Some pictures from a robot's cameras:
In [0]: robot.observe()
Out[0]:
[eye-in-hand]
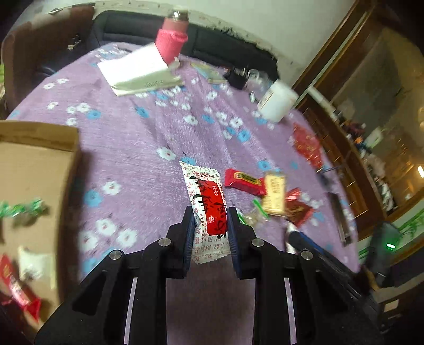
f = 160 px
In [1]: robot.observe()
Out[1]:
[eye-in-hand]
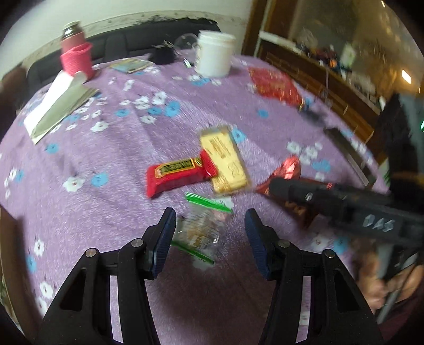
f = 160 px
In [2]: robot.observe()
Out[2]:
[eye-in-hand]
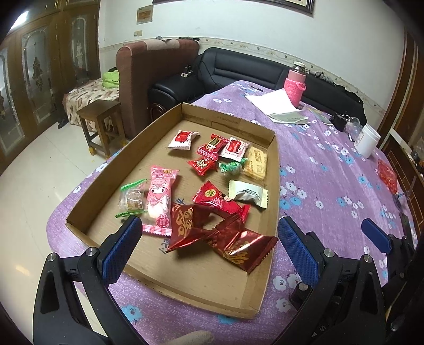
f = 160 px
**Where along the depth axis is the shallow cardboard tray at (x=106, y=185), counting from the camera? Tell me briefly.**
Maybe 17.5 centimeters.

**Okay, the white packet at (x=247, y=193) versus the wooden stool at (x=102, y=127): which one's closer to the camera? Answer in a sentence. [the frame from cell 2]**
The white packet is the nearer one.

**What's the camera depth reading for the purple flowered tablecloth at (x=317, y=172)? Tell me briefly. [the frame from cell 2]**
Maybe 29.0 centimeters.

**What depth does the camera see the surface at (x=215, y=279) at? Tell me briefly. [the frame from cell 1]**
Maybe 10.8 centimeters.

